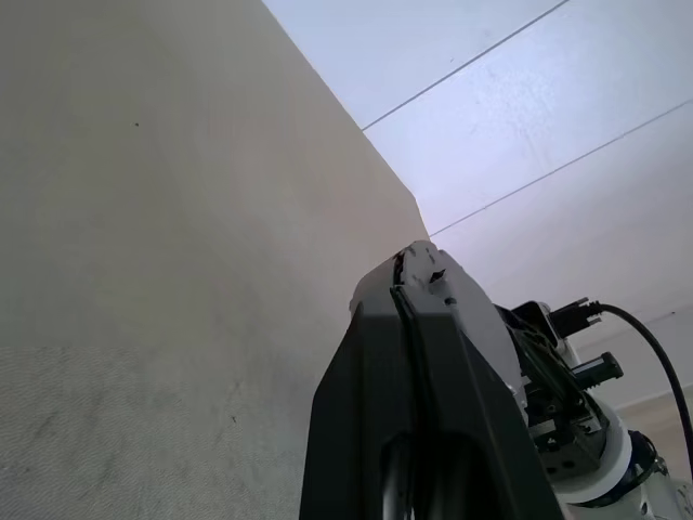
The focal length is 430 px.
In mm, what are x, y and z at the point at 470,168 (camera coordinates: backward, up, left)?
(-809, 177, -238)

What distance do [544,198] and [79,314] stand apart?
33.97 inches

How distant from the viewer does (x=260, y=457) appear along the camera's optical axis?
20.1cm

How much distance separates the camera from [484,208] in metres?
0.855

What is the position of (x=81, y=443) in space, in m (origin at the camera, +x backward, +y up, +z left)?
(-0.135, -0.059, 0.085)

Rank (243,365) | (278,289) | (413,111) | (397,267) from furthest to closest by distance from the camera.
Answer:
(413,111), (278,289), (243,365), (397,267)

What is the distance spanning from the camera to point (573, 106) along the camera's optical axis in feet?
2.414

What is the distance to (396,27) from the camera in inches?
25.21

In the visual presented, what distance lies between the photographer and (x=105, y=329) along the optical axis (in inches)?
6.38

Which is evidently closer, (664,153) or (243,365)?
(243,365)

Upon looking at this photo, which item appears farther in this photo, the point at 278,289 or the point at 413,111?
the point at 413,111

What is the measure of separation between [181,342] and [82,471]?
6.8cm

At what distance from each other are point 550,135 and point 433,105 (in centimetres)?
23.1

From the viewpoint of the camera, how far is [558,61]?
683mm

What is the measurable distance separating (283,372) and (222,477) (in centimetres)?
7.7

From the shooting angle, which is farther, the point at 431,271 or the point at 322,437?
the point at 431,271

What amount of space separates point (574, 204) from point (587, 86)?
0.238 m

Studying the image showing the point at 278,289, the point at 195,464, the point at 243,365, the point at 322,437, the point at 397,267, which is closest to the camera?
the point at 322,437

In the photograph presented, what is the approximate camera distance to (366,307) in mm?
84

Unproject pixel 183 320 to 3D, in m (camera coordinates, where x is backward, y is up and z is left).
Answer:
(-0.200, -0.028, 0.076)

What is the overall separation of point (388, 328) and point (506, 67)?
741 mm

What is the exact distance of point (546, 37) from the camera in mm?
658

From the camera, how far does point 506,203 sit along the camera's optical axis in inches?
33.55
